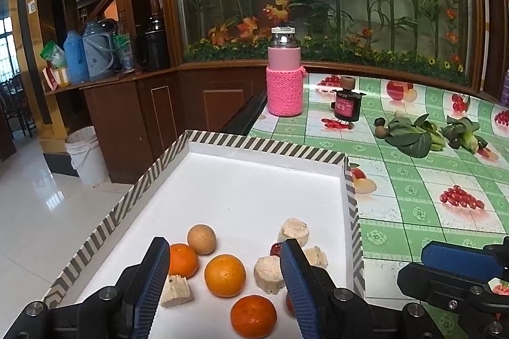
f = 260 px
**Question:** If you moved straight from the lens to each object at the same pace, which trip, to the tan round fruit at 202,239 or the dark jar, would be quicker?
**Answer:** the tan round fruit

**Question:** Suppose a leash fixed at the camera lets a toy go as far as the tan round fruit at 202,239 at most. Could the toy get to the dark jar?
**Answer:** no

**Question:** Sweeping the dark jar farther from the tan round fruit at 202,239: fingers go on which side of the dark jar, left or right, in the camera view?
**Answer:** left

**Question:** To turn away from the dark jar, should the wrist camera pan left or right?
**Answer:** left

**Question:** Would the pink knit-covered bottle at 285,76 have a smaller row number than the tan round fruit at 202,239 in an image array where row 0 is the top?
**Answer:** yes

